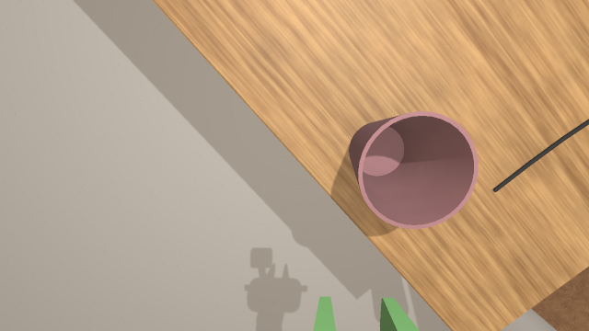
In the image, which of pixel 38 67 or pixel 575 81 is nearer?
pixel 575 81

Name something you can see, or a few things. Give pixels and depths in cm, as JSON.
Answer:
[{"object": "cup", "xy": [414, 168], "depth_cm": 31.4}]

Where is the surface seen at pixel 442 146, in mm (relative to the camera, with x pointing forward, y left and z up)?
(267, -119, 15)

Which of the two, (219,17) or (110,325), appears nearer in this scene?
(219,17)

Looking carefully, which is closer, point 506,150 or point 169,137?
point 506,150

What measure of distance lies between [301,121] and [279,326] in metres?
1.31

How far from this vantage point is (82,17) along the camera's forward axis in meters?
1.19

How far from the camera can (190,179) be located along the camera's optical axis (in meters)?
1.30

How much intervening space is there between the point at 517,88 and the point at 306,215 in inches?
41.23

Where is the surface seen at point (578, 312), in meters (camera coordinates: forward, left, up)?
(0.668, -0.574, -0.297)

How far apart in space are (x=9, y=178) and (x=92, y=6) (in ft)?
2.43

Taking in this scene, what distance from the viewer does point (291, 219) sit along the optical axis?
1.33 metres

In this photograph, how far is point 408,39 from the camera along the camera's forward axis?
32.5 cm

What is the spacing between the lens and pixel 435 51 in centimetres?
32.8

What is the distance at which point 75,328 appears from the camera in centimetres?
141.2

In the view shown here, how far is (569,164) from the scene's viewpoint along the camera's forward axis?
0.35 meters

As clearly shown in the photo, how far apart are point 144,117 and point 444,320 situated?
1198mm

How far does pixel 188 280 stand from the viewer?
1.38 m
